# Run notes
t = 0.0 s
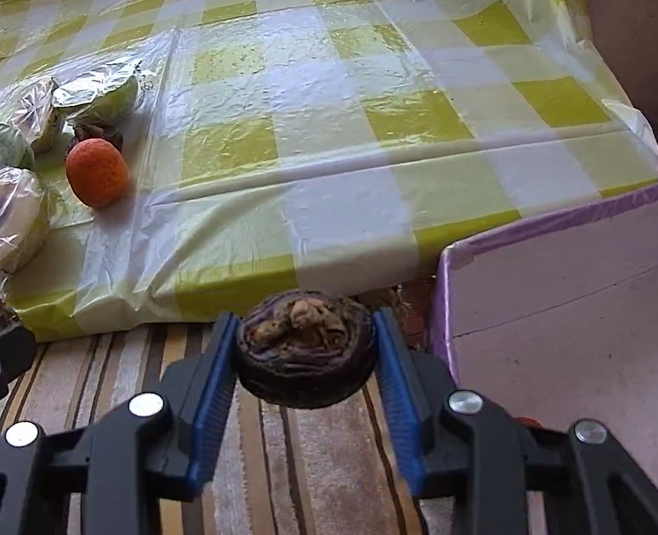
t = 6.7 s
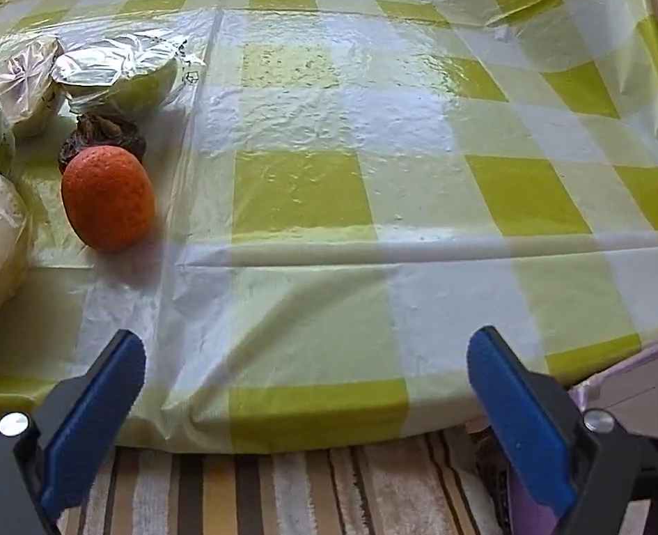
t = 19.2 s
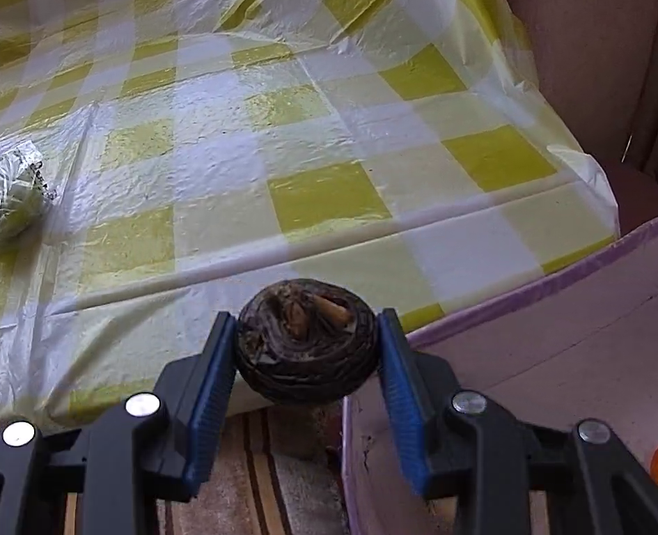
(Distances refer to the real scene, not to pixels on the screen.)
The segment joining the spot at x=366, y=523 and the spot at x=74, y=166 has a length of 29.8 cm.
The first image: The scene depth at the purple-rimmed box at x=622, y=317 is 27.5 cm.
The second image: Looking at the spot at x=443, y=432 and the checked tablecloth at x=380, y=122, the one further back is the checked tablecloth at x=380, y=122.
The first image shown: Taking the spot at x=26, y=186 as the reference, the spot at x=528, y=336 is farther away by 9.3 cm.
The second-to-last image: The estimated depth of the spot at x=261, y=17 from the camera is 28.2 cm.
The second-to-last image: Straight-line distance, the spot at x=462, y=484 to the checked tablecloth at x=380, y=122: 17.7 cm.
